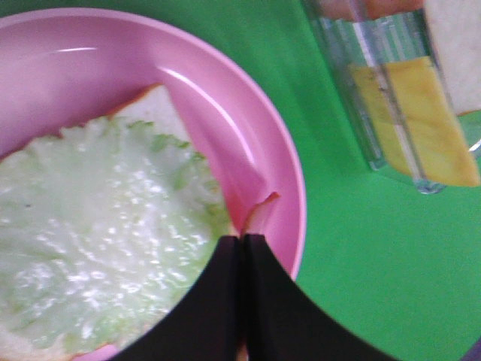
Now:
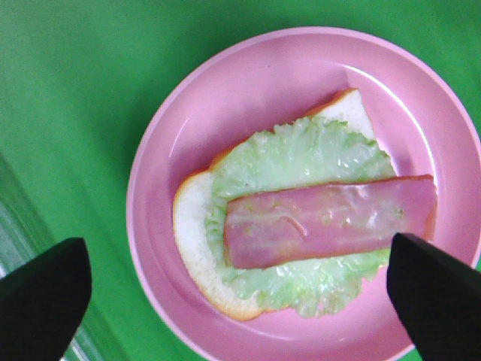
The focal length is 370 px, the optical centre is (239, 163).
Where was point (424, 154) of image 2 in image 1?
[244, 151]
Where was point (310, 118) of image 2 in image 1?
[108, 118]
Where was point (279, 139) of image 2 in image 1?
[69, 145]
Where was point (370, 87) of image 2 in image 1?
[181, 83]
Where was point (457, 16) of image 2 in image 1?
[264, 11]
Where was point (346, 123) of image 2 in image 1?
[152, 124]
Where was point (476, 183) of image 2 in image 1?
[292, 176]
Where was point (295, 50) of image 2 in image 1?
[83, 37]
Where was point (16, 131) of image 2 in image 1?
out of view
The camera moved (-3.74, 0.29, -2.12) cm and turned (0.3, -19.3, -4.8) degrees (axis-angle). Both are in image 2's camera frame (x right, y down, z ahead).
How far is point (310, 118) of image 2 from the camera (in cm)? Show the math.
In image 1: (108, 118)
Lens distortion: small
Corrected for the turn = (108, 118) rotated by (-0.3, 19.3, 4.8) degrees = (241, 117)
Shift in x = 241 - 310 = -69 px
Pixels from centre = 241 - 239 = 2 px
Depth = (focal length * move right - pixels from centre * move ahead) / shift = (370 * (-3.74) - 2 * (-2.12)) / (-69) = (-1383.8 - (-4.24)) / (-69) = -1379.56 / (-69) = 20.0 cm
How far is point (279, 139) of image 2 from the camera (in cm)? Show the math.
In image 1: (69, 145)
Lens distortion: small
Corrected for the turn = (69, 145) rotated by (-0.3, 19.3, 4.8) degrees = (206, 140)
Shift in x = 206 - 279 = -73 px
Pixels from centre = 206 - 239 = -33 px
Depth = (focal length * move right - pixels from centre * move ahead) / shift = (370 * (-3.74) - (-33) * (-2.12)) / (-73) = (-1383.8 - 69.96) / (-73) = -1453.76 / (-73) = 19.9 cm
